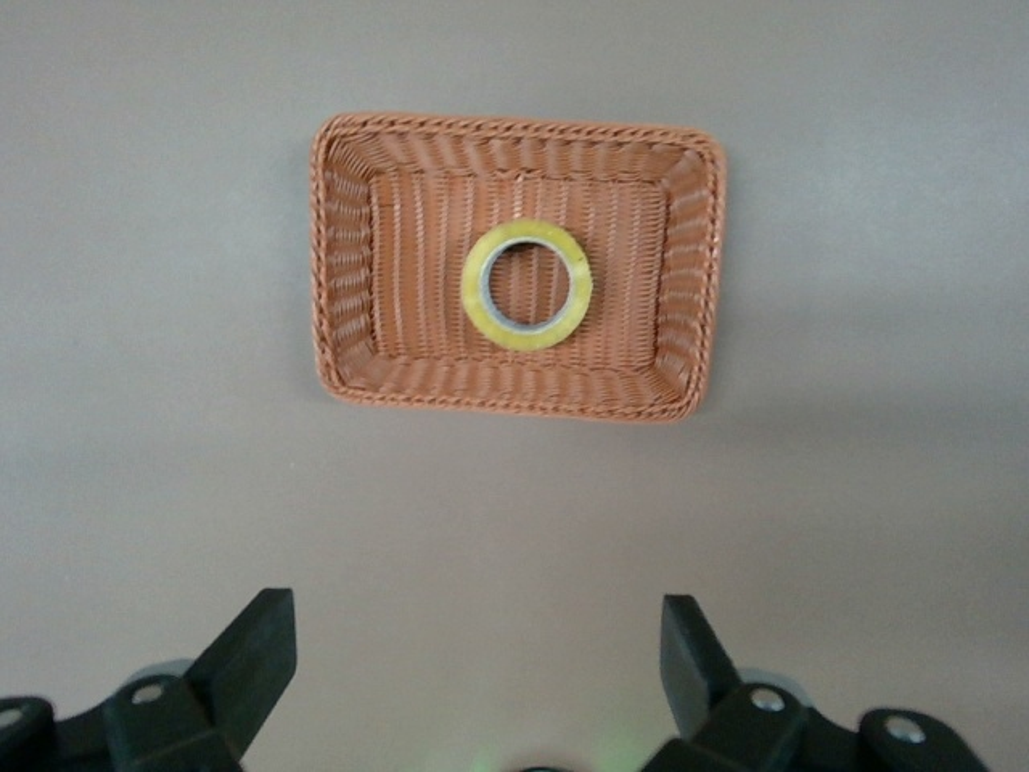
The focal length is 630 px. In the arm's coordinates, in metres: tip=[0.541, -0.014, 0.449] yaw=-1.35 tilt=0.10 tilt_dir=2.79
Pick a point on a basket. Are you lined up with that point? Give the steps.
Basket: at (515, 398)
Spot straight below the gripper: (532, 382)
Error right in the image ~ -0.015 m
Error up in the image ~ -0.011 m
Image right, in the arm's axes = (cos(yaw), sin(yaw)) = (cos(-1.35), sin(-1.35)) = (0.219, -0.976)
Image up, in the arm's axes = (-sin(yaw), cos(yaw)) = (0.976, 0.219)
Move = error right * image right + error up * image up = -0.015 * (0.219, -0.976) + (-0.011) * (0.976, 0.219) = (-0.014, 0.012) m
Goal = tip + move = (0.541, -0.014) + (-0.014, 0.012) = (0.527, -0.002) m
Distance to move = sqrt((-0.014)**2 + 0.012**2) = 0.018 m
Lined up (within 0.02 m)? 0.018 < 0.02, so yes
